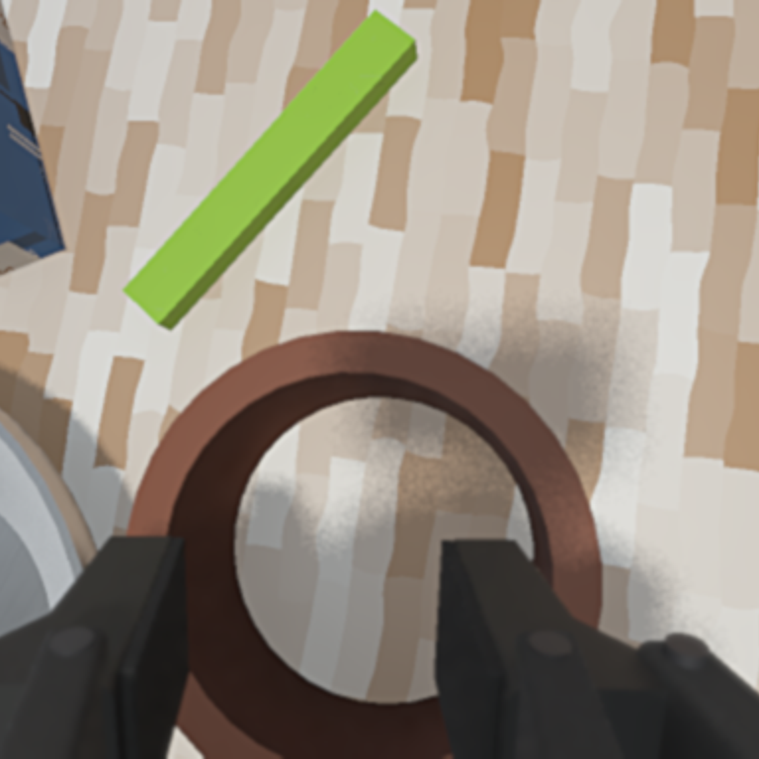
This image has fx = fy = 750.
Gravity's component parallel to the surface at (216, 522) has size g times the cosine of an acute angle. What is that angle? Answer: 0 degrees
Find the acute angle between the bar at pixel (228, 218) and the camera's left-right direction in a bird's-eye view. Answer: 47 degrees
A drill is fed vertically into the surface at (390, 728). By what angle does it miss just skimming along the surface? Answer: 0 degrees
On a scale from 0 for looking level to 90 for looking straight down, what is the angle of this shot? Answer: 80 degrees
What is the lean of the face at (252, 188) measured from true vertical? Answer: 90 degrees
